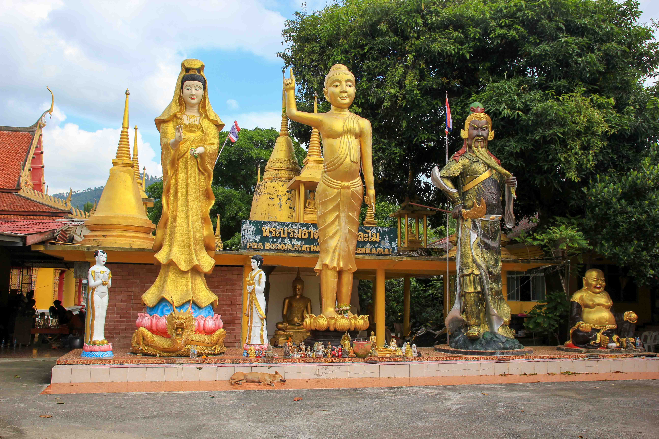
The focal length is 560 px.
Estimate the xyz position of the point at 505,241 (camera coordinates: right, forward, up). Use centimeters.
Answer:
(420, 1350, -53)

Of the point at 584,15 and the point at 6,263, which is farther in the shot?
the point at 6,263

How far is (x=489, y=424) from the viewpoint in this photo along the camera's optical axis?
5.80 m

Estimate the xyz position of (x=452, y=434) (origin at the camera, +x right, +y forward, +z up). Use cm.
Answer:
(118, 540, -206)

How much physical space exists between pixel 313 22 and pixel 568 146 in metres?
7.39

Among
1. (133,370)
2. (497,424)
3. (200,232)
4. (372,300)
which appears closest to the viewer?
(497,424)

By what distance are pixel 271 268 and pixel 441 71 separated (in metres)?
6.41

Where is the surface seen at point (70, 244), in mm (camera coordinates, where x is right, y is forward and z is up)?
(-4842, 10578, -473)

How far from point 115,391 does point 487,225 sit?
6839mm

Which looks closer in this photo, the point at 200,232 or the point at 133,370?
the point at 133,370

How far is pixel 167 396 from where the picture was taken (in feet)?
23.4

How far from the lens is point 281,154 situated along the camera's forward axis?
14.6 meters

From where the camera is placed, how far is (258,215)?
1417 centimetres

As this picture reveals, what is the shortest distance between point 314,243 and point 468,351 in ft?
12.3

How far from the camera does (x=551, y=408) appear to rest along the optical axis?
664 centimetres

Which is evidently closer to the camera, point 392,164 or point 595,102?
point 595,102

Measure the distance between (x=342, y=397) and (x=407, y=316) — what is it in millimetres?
9487

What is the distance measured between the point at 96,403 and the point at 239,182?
795 inches

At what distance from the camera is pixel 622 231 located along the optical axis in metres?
11.5

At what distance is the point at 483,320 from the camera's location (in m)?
10.3

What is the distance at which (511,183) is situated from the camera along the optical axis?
10.7 m

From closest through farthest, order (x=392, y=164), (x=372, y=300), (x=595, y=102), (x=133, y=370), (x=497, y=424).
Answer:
(x=497, y=424)
(x=133, y=370)
(x=595, y=102)
(x=392, y=164)
(x=372, y=300)

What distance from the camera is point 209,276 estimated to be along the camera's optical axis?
11797 mm
